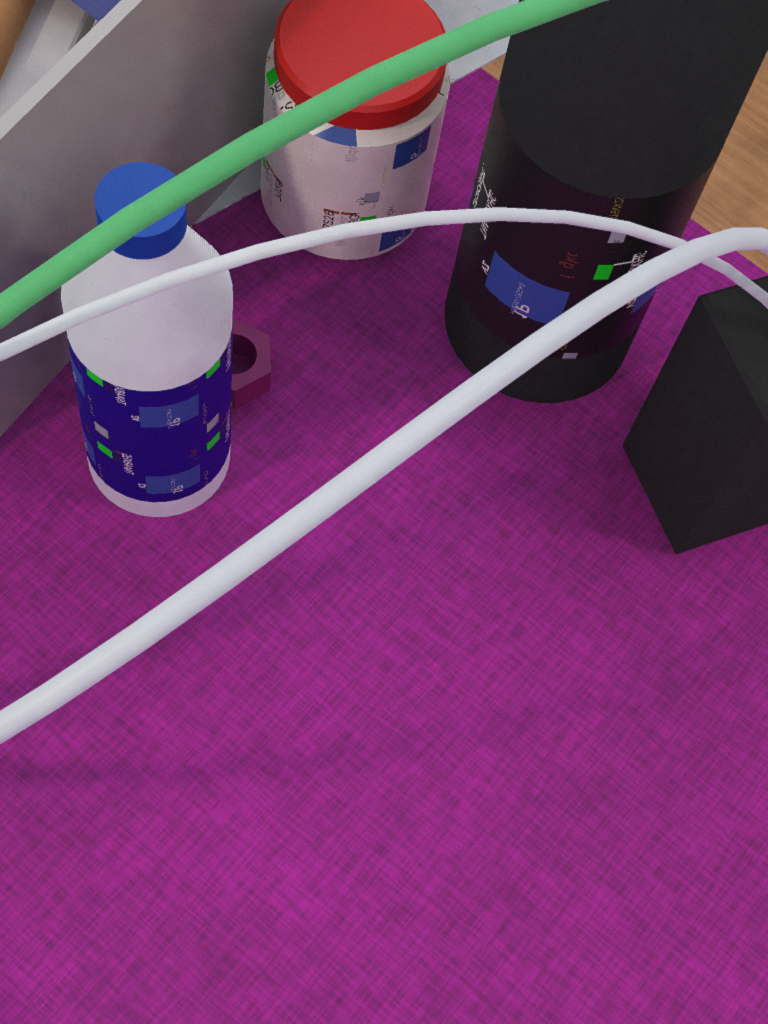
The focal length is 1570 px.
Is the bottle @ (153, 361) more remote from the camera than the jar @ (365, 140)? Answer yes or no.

No

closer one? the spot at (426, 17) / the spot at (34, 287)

The spot at (34, 287)

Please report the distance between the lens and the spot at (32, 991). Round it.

0.58 metres

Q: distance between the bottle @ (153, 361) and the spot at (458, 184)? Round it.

0.26 metres

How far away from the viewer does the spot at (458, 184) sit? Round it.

0.76 metres

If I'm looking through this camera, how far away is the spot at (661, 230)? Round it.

0.60 metres

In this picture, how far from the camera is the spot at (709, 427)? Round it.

0.62 metres

